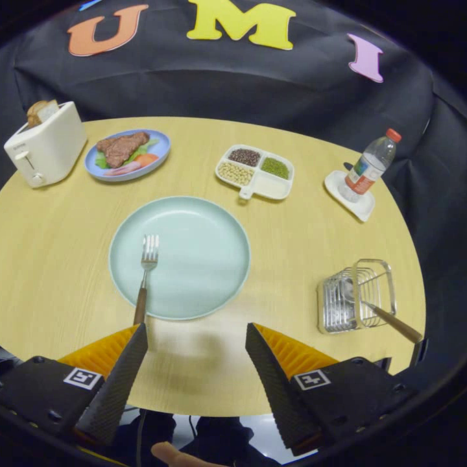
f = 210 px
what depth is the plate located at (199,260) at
31.2 centimeters
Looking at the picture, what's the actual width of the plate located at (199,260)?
20.9 centimeters
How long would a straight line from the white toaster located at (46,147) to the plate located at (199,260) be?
38.8 centimeters
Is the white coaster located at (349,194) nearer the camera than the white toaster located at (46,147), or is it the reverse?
The white toaster
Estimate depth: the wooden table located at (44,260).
29.3 centimeters
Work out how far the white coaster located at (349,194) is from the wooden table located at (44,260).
65.0 centimeters
